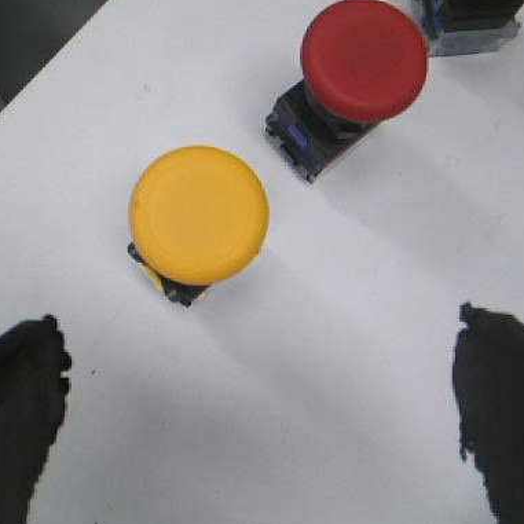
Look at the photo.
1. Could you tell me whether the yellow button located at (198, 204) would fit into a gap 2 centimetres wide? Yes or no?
No.
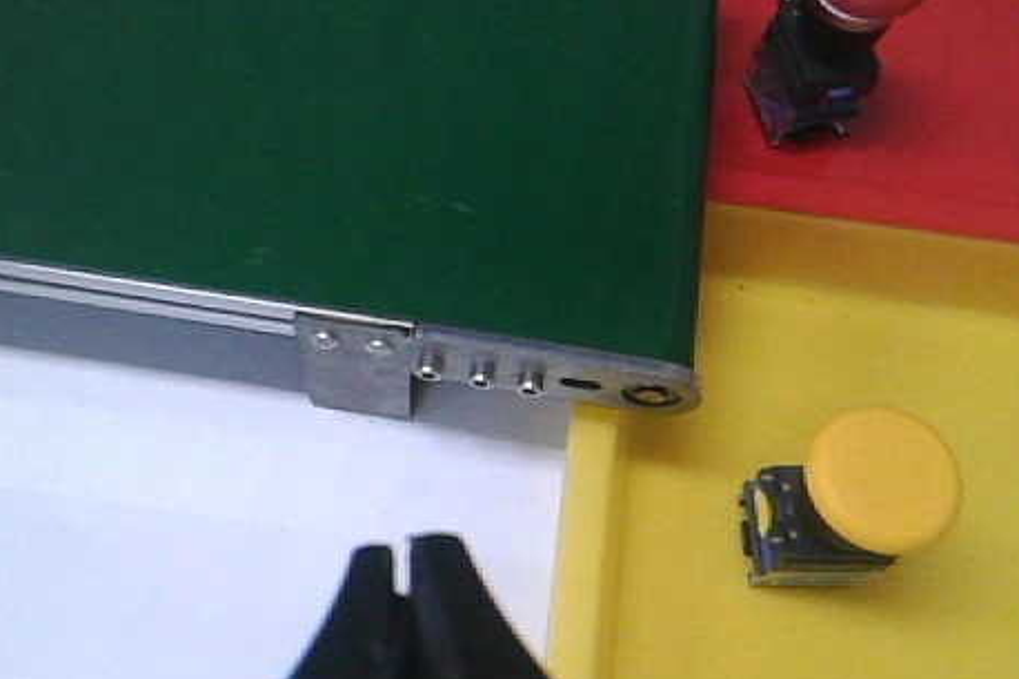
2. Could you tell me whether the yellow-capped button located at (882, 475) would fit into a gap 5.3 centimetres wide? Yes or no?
Yes.
